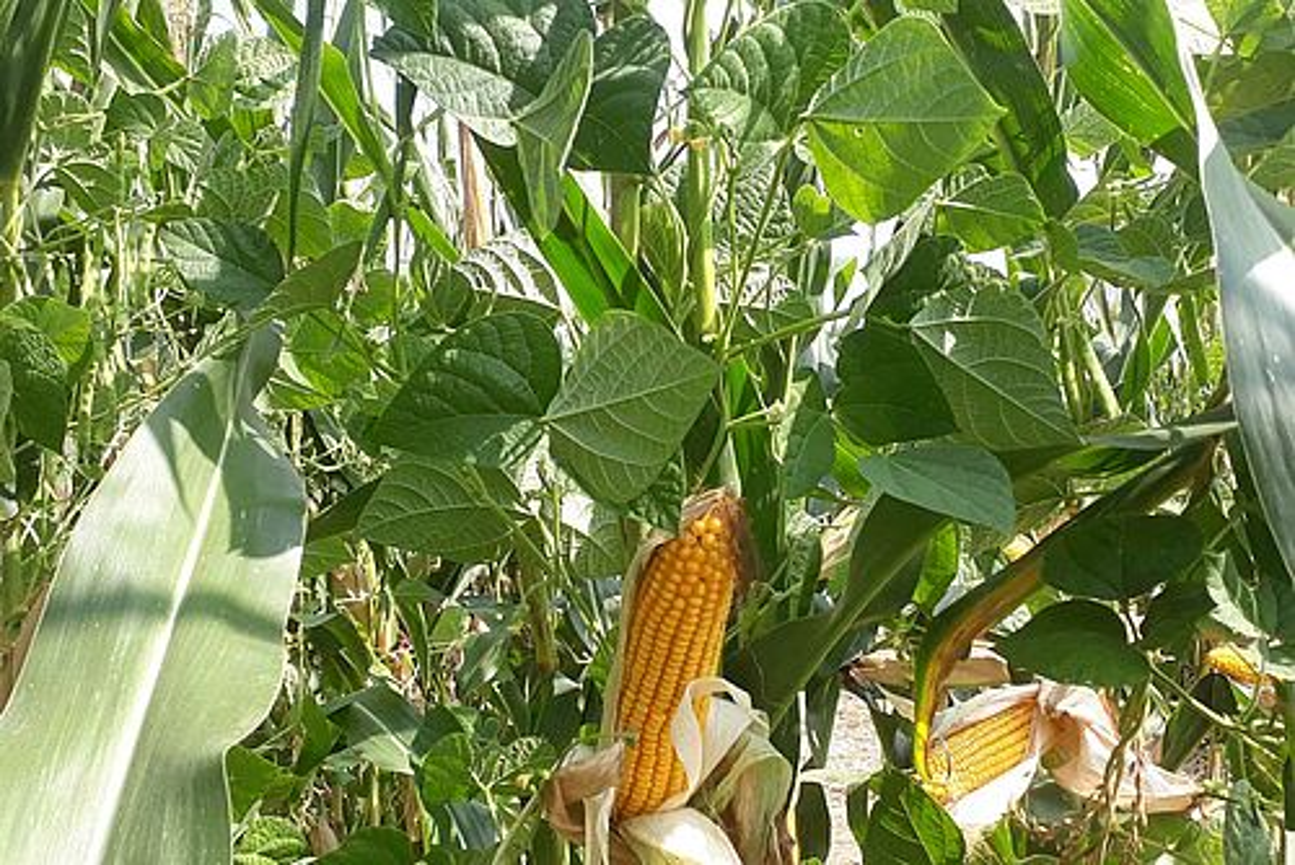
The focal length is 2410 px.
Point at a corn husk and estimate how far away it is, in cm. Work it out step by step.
Location: (1063, 754)
Edges: (933, 734), (1200, 788)
Apparent size = sqrt((1200 - 933)^2 + (788 - 734)^2) = 272 px
True size: about 17.8 cm
Distance from the camera = focal length * true size / apparent size = 2410 * 17.8 / 272 = 157.7 cm
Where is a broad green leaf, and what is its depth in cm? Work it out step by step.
Location: (897, 120)
Edges: (837, 203), (949, 47)
Apparent size = sqrt((949 - 837)^2 + (203 - 47)^2) = 192 px
True size: about 9.1 cm
Distance from the camera = focal length * true size / apparent size = 2410 * 9.1 / 192 = 114.2 cm
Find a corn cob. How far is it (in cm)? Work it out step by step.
Location: (674, 648)
Edges: (628, 817), (713, 498)
Apparent size = sqrt((713 - 628)^2 + (817 - 498)^2) = 330 px
True size: about 16.9 cm
Distance from the camera = focal length * true size / apparent size = 2410 * 16.9 / 330 = 123.4 cm
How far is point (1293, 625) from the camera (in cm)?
130.5
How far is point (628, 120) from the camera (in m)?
1.184
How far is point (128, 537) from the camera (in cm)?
119.0
